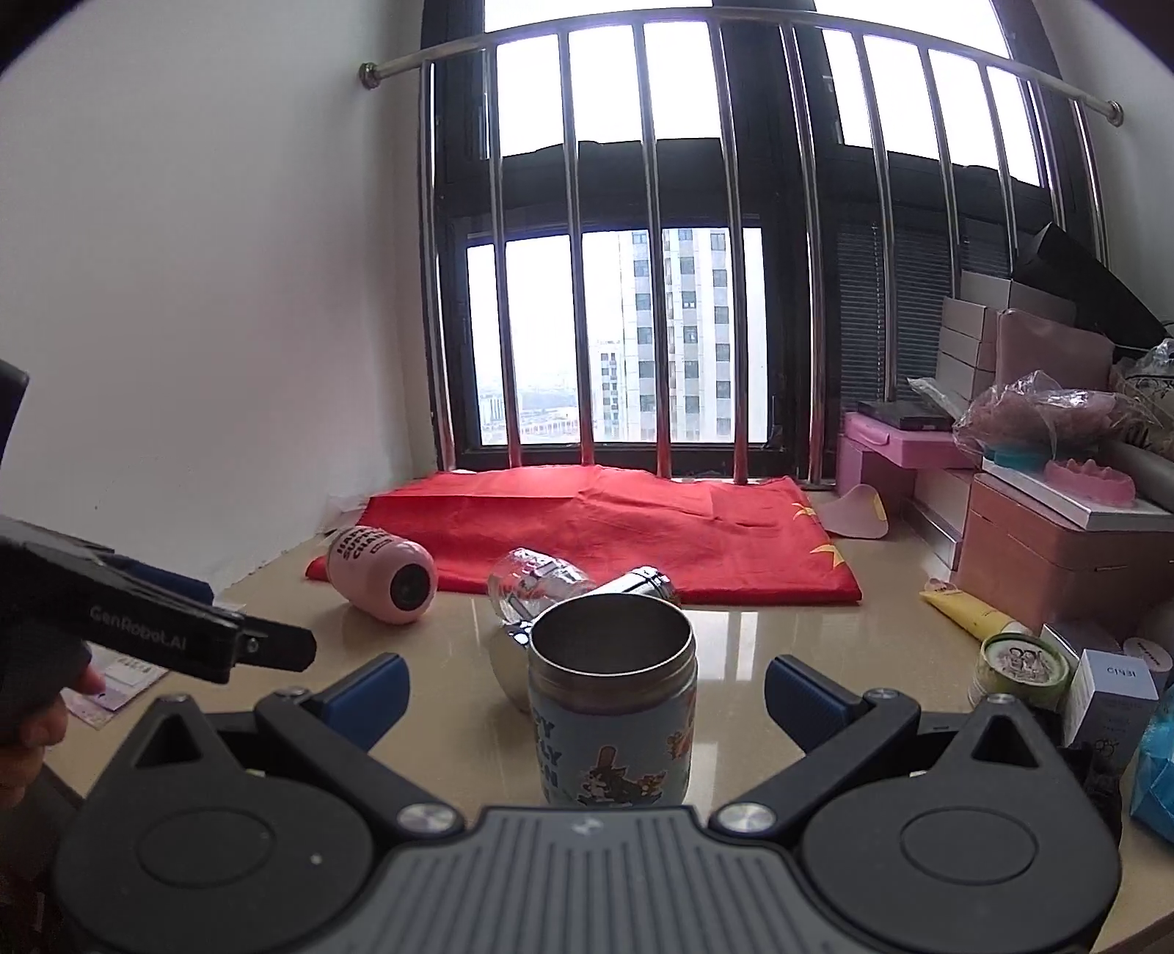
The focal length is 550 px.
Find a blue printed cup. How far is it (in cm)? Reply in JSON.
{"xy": [585, 733], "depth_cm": 22.5}
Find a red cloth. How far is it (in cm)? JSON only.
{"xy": [756, 544], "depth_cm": 64.0}
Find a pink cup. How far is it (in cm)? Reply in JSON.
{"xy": [381, 571], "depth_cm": 47.2}
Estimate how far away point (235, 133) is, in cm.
48.0
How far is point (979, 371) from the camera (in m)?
0.60
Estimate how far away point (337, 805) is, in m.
0.06
